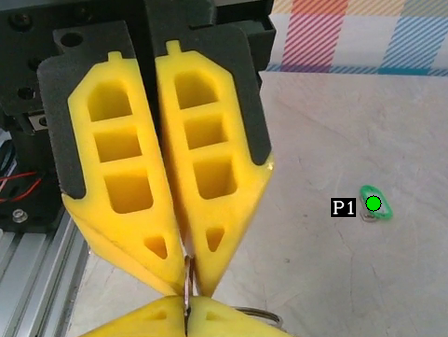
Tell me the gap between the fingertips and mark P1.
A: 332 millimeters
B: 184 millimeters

A: 332 millimeters

